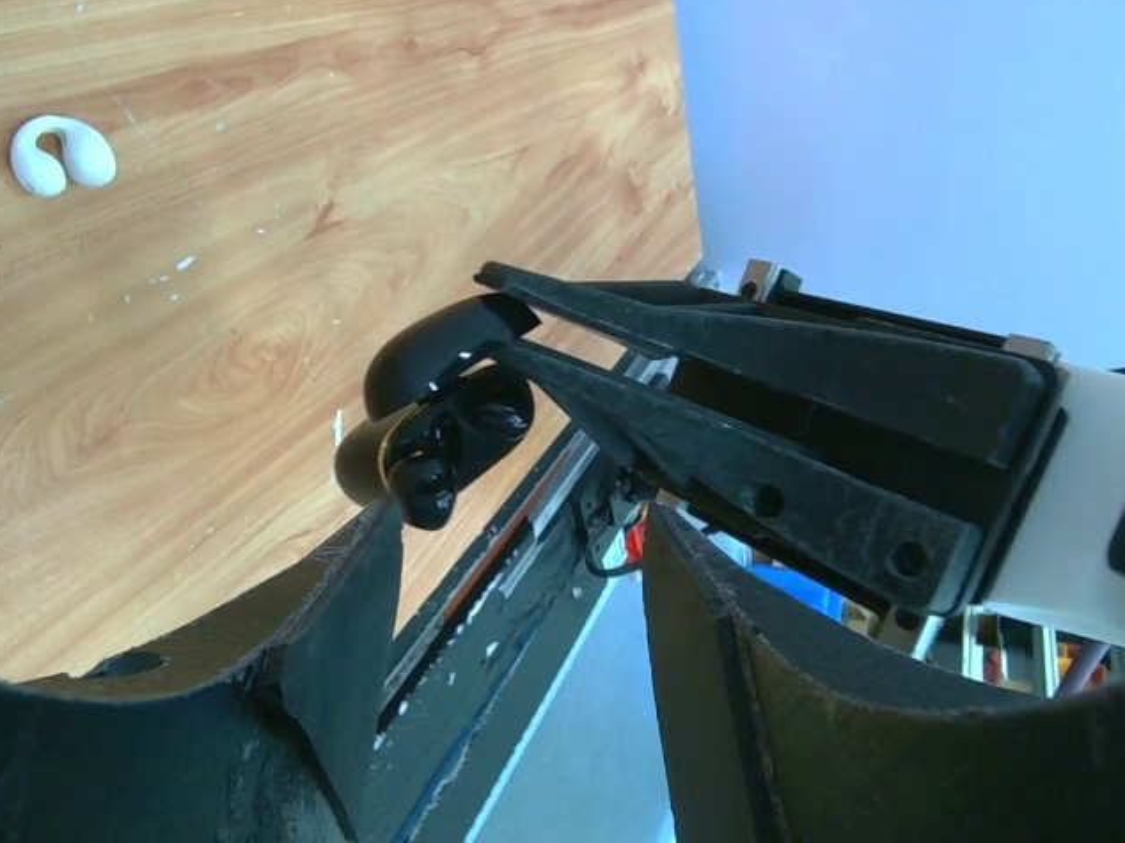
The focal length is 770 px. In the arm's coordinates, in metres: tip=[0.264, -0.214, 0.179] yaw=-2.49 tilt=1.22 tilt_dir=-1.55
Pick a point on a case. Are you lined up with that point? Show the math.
Case: at (424, 375)
Going straight down, the gripper lands at: (49, 465)
Offset right in the image ≈ 0.006 m
Offset up in the image ≈ 0.027 m
Image right, in the arm's axes = (cos(yaw), sin(yaw)) = (cos(-2.49), sin(-2.49)) = (-0.795, -0.606)
Image up, in the arm's axes = (-sin(yaw), cos(yaw)) = (0.606, -0.795)
Move = offset right × image right + offset up × image up = 0.006 × (-0.795, -0.606) + 0.027 × (0.606, -0.795) = (0.012, -0.025) m
Goal = tip + move = (0.264, -0.214) + (0.012, -0.025) = (0.276, -0.239) m
Distance to move = √(0.012² + (-0.025)²) = 0.028 m
Lined up (within 0.02 m)? 0.028 ≥ 0.02, so no
